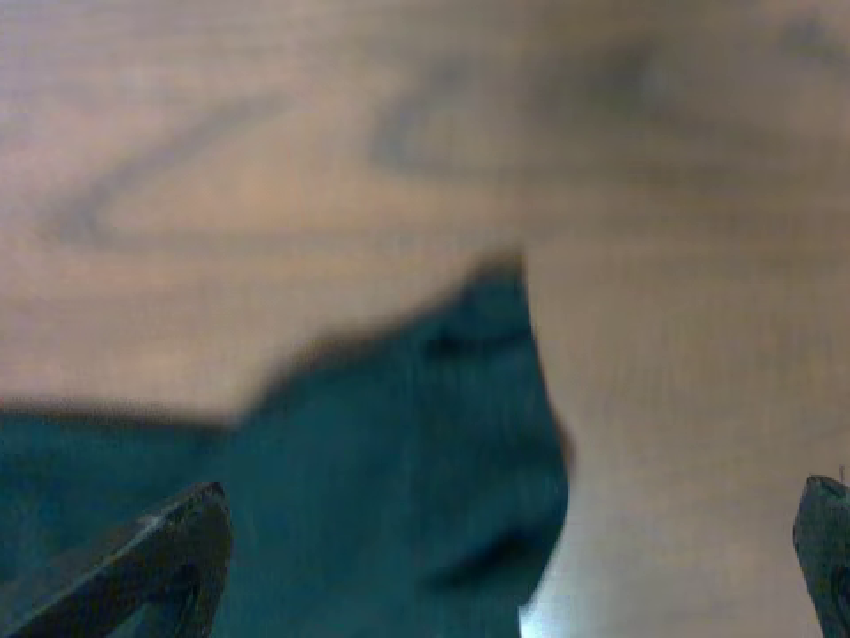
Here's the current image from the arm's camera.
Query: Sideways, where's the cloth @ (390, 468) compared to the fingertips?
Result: 4.7 cm to the left.
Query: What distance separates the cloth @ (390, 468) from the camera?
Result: 22.8 cm.
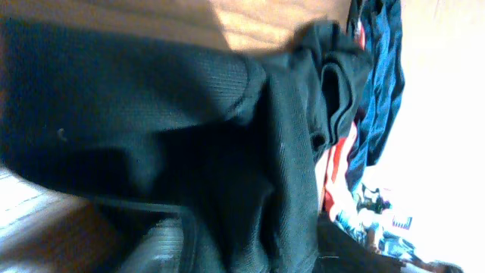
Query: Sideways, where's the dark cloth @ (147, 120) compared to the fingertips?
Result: 3.0 cm to the left.
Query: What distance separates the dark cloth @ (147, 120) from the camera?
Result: 7.8 cm.
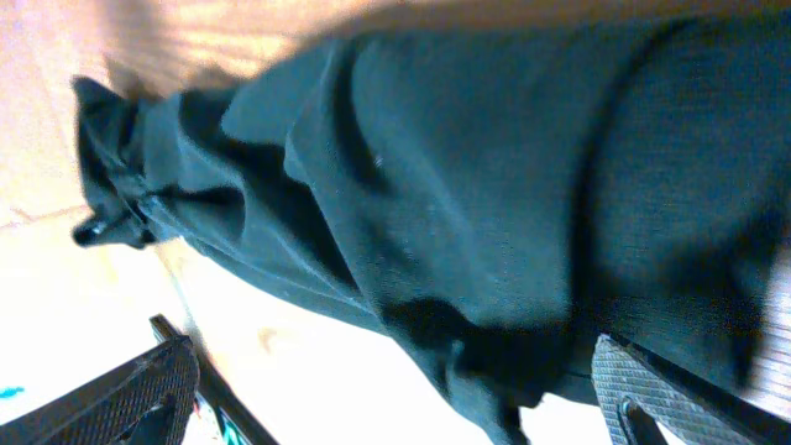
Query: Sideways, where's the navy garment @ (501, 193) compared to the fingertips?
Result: 2.8 cm to the right.
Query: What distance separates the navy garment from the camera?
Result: 10.1 cm.
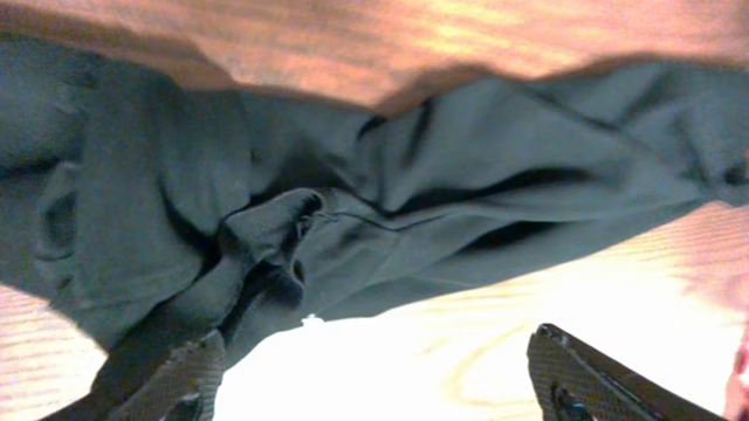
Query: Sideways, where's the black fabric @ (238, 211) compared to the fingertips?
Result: 6.9 cm to the left.
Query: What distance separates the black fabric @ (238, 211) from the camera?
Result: 19.0 cm.
